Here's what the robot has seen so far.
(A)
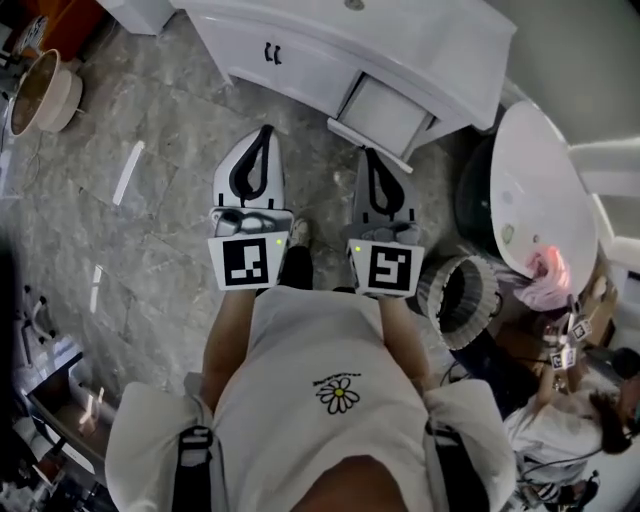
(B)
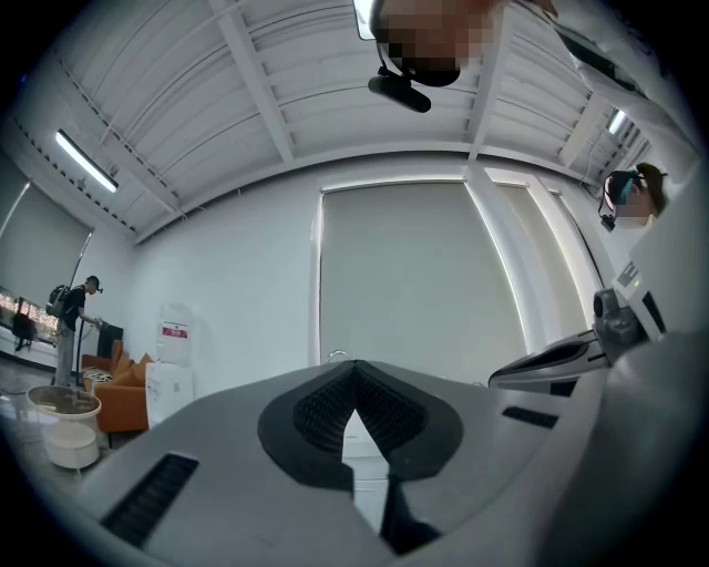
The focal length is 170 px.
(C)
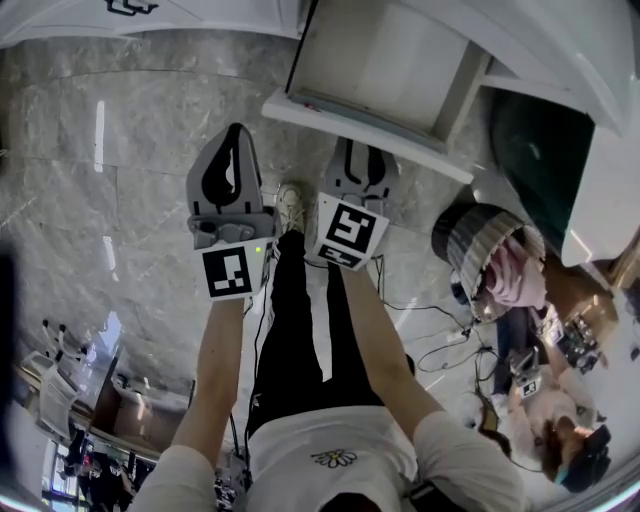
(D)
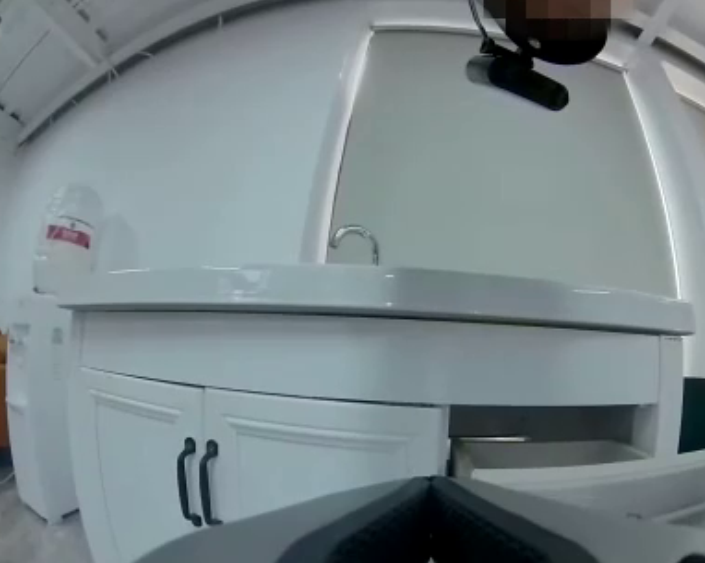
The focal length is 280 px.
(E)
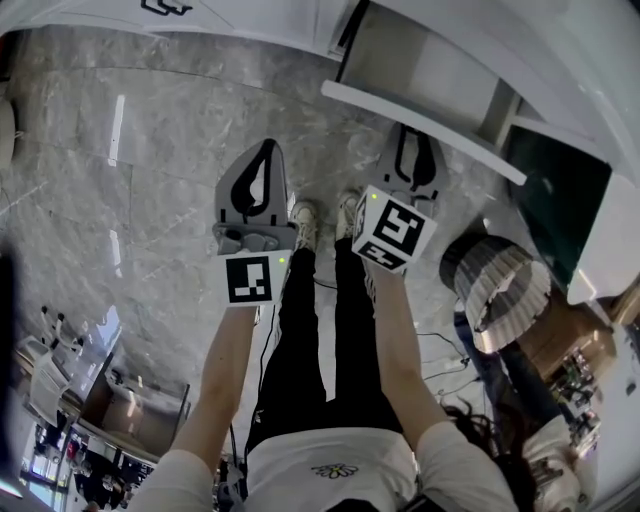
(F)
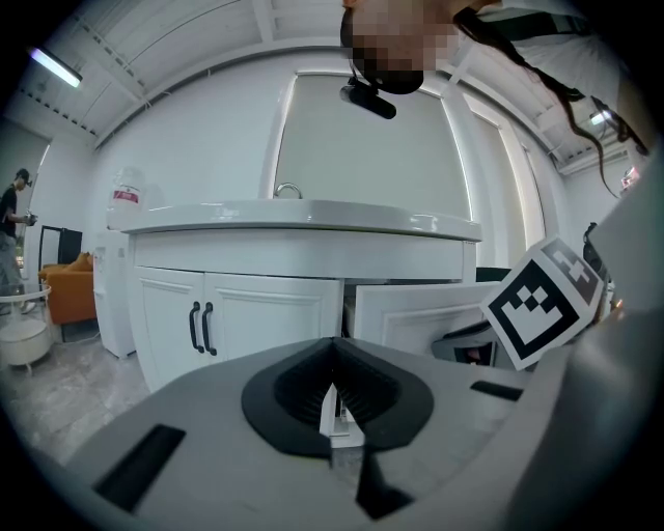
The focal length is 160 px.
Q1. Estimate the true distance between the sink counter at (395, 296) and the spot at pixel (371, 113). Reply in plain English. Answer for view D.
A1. Around 1.23m.

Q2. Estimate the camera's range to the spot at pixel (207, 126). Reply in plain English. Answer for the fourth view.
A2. Roughly 1.21m.

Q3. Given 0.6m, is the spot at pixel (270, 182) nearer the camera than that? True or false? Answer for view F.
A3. False

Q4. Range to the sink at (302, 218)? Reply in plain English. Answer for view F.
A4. That's 0.27m.

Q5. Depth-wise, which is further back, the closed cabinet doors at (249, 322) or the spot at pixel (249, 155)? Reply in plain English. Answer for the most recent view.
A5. I'd go with the spot at pixel (249, 155).

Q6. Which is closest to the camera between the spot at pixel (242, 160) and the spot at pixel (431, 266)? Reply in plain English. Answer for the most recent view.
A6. The spot at pixel (431, 266), it seems.

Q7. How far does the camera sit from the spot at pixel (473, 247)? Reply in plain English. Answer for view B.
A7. That's 1.18m.

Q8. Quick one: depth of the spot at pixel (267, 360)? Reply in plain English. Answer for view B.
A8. It's 0.91m away.

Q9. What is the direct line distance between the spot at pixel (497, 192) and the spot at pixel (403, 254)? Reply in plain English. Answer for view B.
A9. That's roughly 1.18m.

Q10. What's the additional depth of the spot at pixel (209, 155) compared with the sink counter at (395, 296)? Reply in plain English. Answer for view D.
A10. I'd say 0.85m.

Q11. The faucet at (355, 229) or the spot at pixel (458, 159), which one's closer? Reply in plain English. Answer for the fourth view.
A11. The faucet at (355, 229) is closer.

